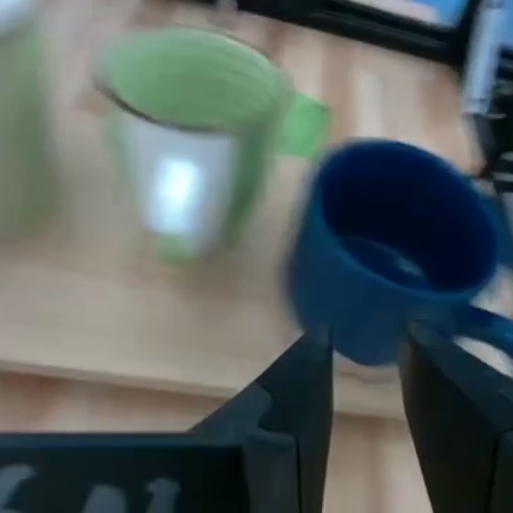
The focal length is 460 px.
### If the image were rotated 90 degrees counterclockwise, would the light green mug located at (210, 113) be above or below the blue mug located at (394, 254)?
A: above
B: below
B

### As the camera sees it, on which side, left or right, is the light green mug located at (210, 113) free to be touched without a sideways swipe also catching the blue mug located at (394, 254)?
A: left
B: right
A

